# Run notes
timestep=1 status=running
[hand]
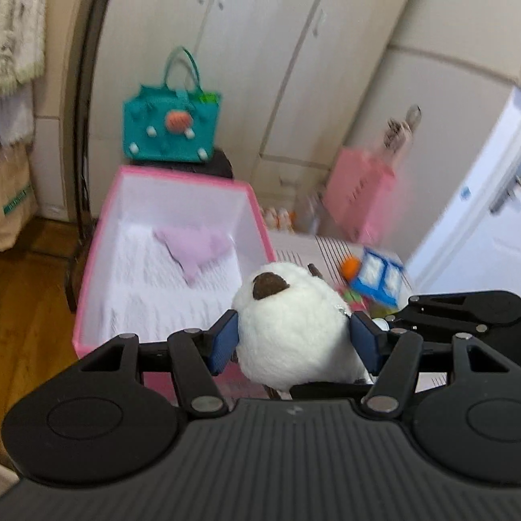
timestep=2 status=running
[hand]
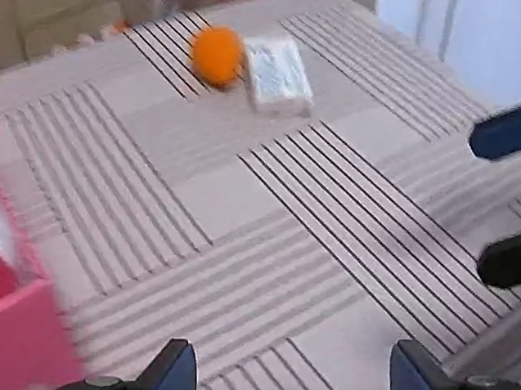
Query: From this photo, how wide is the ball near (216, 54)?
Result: 4.2 cm
